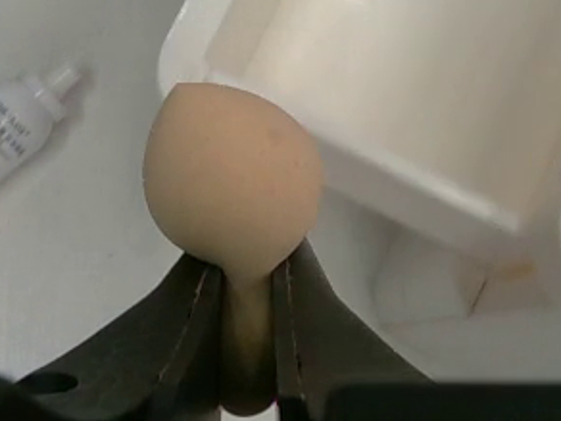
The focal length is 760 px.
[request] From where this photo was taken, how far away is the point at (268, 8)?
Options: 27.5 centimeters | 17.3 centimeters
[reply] 27.5 centimeters
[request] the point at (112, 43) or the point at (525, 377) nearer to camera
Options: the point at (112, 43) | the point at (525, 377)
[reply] the point at (525, 377)
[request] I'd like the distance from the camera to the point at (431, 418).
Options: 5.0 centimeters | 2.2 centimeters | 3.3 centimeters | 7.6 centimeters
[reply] 3.3 centimeters
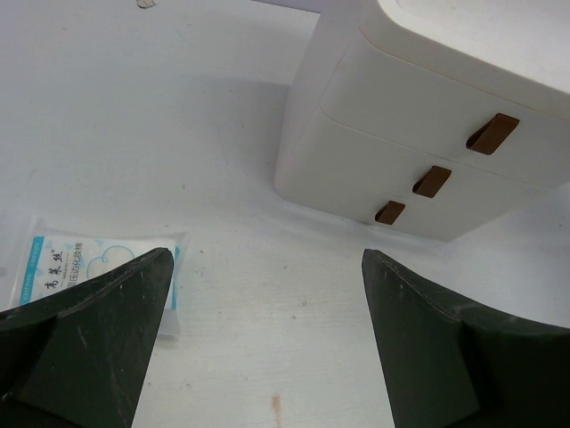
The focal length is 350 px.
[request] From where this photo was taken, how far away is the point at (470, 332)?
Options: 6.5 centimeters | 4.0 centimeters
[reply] 6.5 centimeters
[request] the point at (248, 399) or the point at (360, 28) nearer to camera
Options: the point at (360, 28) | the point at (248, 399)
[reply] the point at (360, 28)
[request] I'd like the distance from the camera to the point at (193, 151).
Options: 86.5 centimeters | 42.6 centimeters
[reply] 42.6 centimeters
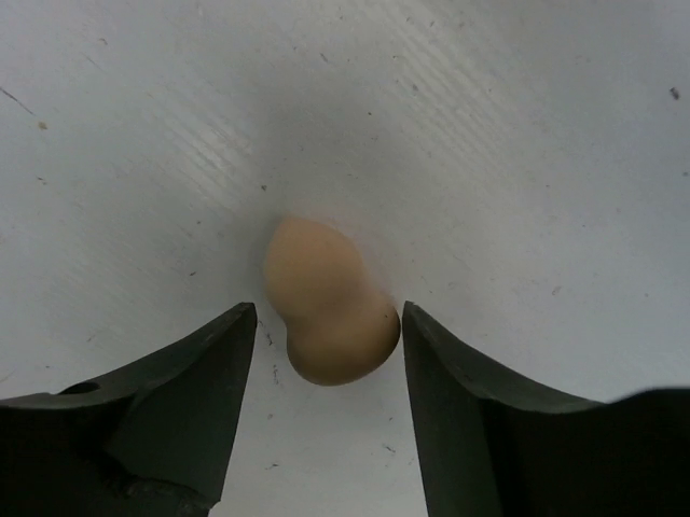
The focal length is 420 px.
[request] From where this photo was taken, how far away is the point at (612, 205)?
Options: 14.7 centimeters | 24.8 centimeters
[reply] 14.7 centimeters
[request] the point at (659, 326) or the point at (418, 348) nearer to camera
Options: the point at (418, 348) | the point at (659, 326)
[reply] the point at (418, 348)
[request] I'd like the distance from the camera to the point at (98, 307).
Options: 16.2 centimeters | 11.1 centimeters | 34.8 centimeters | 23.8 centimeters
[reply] 16.2 centimeters
